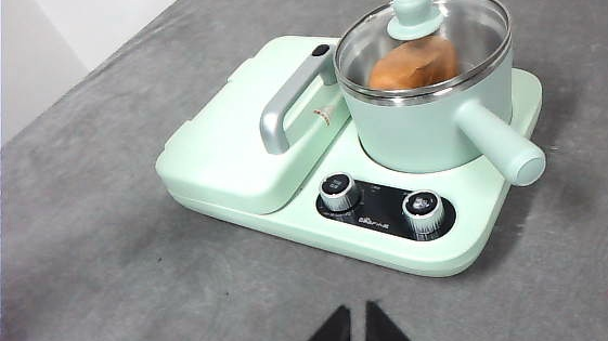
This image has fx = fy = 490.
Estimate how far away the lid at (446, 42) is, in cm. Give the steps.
Actual size ≈ 15.3 cm
Endpoints: (340, 42), (509, 42)
Apparent size = 509 - 340 = 169 px
Depth = focal length * actual size / apparent size = 490 * 15.3 / 169 = 44.4 cm
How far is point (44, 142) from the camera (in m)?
0.799
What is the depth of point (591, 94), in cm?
53.7
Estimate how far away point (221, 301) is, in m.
0.487
